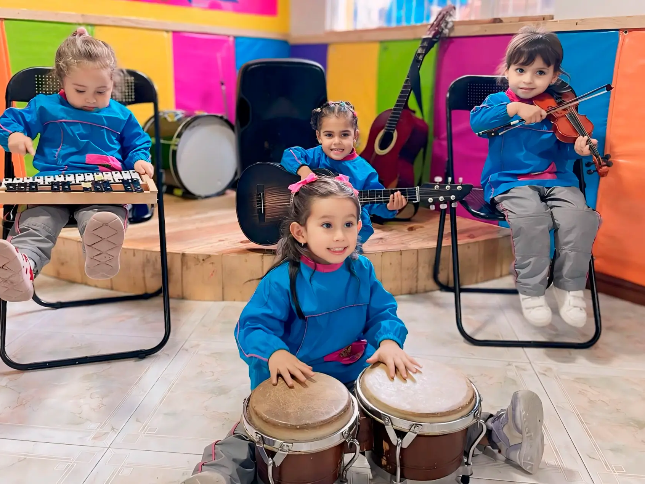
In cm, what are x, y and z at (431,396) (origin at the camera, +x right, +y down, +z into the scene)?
(24, 34, 123)

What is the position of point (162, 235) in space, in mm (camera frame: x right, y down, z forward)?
(-598, -26, 2115)

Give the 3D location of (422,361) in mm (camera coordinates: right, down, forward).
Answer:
(241, 289, 1365)

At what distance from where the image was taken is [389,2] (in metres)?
3.70

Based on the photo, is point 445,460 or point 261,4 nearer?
point 445,460

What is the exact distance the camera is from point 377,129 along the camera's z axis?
311 centimetres

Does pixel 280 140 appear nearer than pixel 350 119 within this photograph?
No

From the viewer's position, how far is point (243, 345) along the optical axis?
140cm

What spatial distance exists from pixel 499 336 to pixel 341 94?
2.29 metres

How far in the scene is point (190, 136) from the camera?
3.46 metres

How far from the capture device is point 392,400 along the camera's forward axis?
47.8 inches

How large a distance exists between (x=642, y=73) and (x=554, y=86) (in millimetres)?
539

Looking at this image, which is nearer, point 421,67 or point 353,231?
point 353,231

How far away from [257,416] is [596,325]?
1590 millimetres

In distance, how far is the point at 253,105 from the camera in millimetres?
3190

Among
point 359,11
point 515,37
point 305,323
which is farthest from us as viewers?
point 359,11

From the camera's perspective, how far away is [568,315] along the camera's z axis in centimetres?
208

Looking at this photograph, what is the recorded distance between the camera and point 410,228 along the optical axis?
3.08m

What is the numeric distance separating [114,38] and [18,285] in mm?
2280

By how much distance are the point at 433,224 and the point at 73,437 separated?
217 centimetres

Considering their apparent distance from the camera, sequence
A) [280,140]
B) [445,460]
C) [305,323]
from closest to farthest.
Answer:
[445,460] → [305,323] → [280,140]

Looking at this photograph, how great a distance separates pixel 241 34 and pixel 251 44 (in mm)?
112

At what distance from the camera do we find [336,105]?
2.24m
